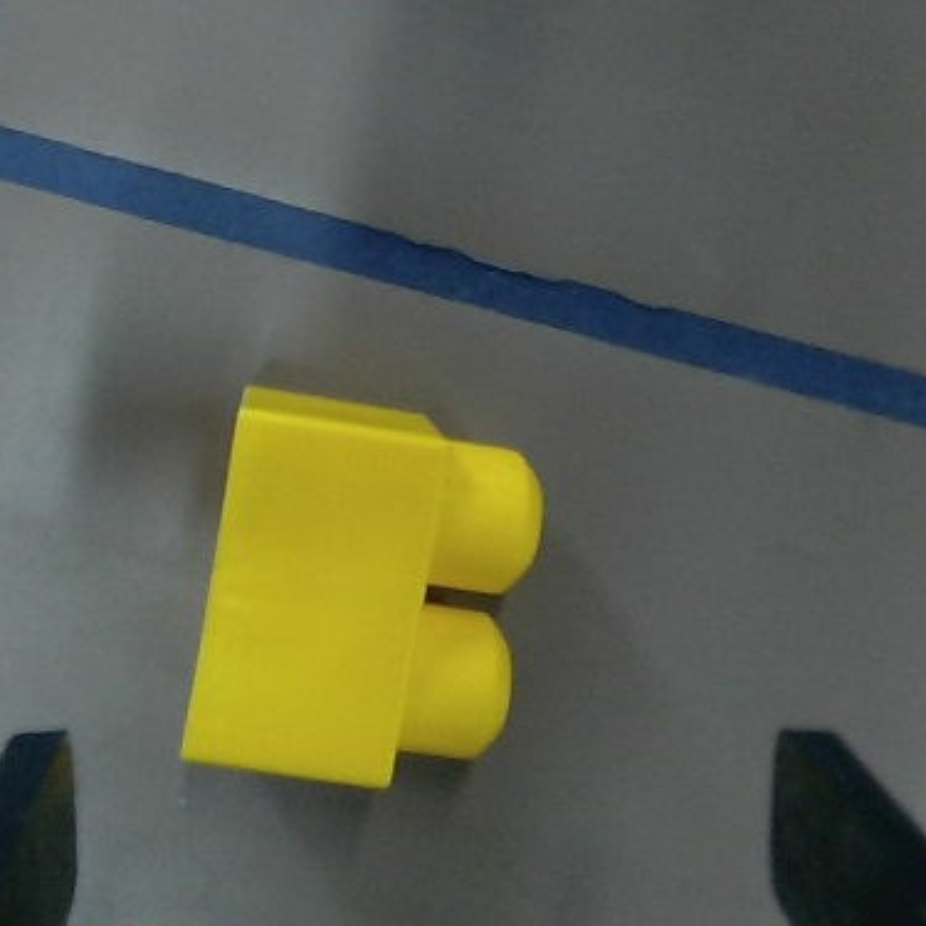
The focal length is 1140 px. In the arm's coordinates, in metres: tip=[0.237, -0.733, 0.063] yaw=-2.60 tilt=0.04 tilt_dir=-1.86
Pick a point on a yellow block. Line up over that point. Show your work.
Yellow block: pixel (327, 672)
Going straight down, the gripper lands at: (414, 683)
Offset right in the image ~ -0.014 m
Offset up in the image ~ 0.002 m
Image right, in the arm's axes = (cos(yaw), sin(yaw)) = (cos(-2.60), sin(-2.60)) = (-0.857, -0.516)
Image up, in the arm's axes = (-sin(yaw), cos(yaw)) = (0.516, -0.857)
Move = offset right * image right + offset up * image up = -0.014 * (-0.857, -0.516) + 0.002 * (0.516, -0.857) = (0.013, 0.006) m
New position = tip + move = (0.237, -0.733) + (0.013, 0.006) = (0.250, -0.727) m
Distance to move = sqrt(0.013**2 + 0.006**2) = 0.014 m
Lined up before moving (within 0.02 m)? 0.014 < 0.02, so yes
